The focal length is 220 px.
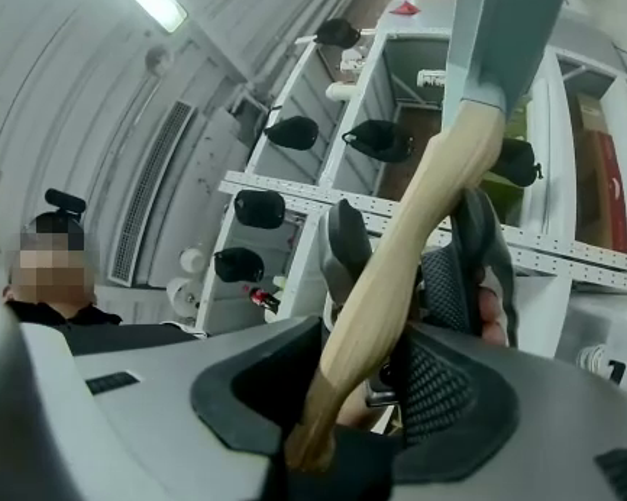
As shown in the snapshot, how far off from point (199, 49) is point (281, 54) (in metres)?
0.732

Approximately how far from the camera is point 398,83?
3.551 feet

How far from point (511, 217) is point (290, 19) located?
10.090 ft

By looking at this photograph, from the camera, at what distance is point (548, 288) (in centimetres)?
45.5

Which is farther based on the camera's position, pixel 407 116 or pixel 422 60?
pixel 407 116

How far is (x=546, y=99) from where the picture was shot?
426mm

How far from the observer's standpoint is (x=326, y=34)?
850 mm

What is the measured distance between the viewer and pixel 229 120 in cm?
153.7

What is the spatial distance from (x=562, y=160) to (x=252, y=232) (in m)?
1.345

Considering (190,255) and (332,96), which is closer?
(332,96)

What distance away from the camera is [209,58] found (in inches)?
56.61

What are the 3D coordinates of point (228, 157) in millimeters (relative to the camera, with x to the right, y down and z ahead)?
(-714, -725, 1662)

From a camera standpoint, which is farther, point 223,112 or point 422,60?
point 223,112

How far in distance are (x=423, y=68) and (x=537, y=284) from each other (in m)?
1.263

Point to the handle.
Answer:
(396, 258)

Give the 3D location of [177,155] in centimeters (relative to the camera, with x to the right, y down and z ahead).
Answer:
(-99.4, -62.5, 139.8)

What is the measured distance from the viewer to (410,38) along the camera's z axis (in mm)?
713

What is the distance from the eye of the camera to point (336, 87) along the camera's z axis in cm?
91.9
